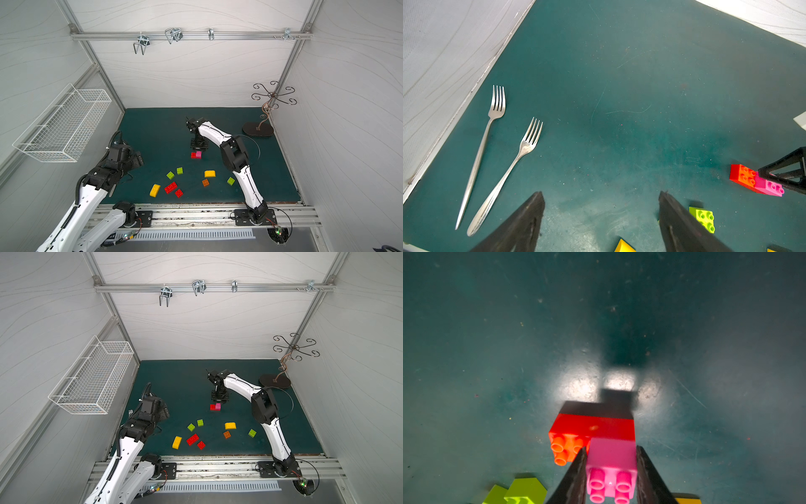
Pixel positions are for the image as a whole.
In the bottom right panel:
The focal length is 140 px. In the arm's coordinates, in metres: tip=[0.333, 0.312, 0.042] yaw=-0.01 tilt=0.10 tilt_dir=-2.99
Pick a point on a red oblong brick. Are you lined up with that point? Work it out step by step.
Red oblong brick: pixel (590, 426)
Spot straight below the gripper: (607, 456)
Gap right in the picture ≈ -0.015 m
Gap up in the picture ≈ 0.005 m
Picture right, in the arm's axes = (cos(yaw), sin(yaw)) = (cos(-0.01), sin(-0.01)) = (1.000, -0.010)
Picture up, in the arm's axes = (-sin(yaw), cos(yaw)) = (0.010, 1.000)
Move = gap right × picture right + gap up × picture up = -0.015 × (1.000, -0.010) + 0.005 × (0.010, 1.000) = (-0.015, 0.005) m
New position = tip + move = (0.333, 0.312) + (-0.015, 0.005) = (0.318, 0.317) m
Length of the move = √((-0.015)² + 0.005²) = 0.016 m
Lined up (within 0.02 m)? 0.016 < 0.02, so yes
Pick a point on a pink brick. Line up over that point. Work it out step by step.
Pink brick: pixel (611, 461)
Spot straight below the gripper: (607, 456)
Gap right in the picture ≈ 0.003 m
Gap up in the picture ≈ 0.007 m, ignoring height (the point only appears below the landing spot because of the viewpoint)
Picture right, in the arm's axes = (cos(yaw), sin(yaw)) = (cos(-0.01), sin(-0.01)) = (1.000, -0.010)
Picture up, in the arm's axes = (-sin(yaw), cos(yaw)) = (0.010, 1.000)
Move = gap right × picture right + gap up × picture up = 0.003 × (1.000, -0.010) + 0.007 × (0.010, 1.000) = (0.003, 0.007) m
New position = tip + move = (0.333, 0.312) + (0.003, 0.007) = (0.336, 0.319) m
Length of the move = √(0.003² + 0.007²) = 0.008 m
Lined up before the move (within 0.02 m)? 0.008 < 0.02, so yes
